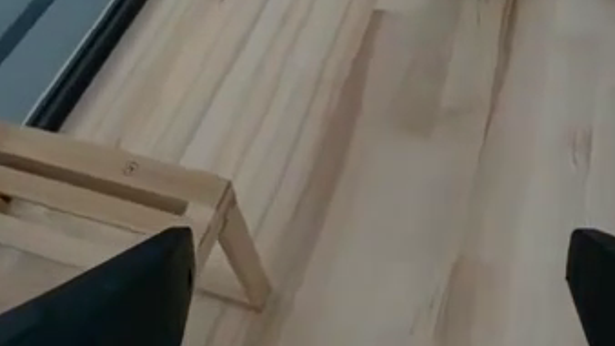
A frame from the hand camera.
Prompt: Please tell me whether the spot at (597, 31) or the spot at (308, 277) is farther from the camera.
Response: the spot at (597, 31)

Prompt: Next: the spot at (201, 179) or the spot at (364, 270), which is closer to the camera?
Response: the spot at (201, 179)

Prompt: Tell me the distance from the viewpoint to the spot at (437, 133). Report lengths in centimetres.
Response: around 53.0 cm

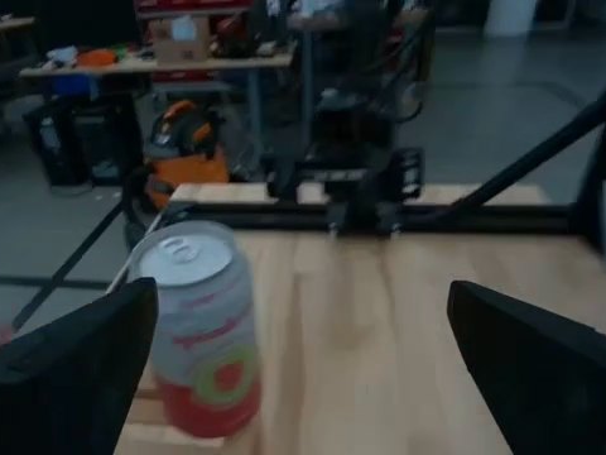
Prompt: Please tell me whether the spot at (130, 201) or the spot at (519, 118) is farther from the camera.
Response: the spot at (519, 118)

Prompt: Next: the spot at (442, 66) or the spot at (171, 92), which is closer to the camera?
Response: the spot at (171, 92)

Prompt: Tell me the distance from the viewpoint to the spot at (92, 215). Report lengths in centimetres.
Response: around 251.6 cm

